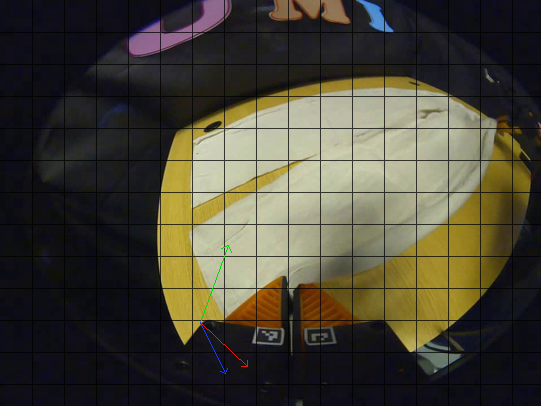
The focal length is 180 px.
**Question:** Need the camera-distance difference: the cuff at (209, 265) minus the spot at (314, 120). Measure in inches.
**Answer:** -4.8

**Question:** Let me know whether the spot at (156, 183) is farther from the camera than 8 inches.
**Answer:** Yes.

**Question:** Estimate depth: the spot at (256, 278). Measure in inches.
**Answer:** 6.0

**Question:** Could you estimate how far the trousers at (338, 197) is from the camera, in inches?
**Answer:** 7.0

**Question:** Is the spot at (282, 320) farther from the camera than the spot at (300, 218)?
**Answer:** No.

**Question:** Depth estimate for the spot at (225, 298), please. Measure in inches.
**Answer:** 5.8

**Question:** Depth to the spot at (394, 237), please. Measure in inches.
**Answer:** 5.3

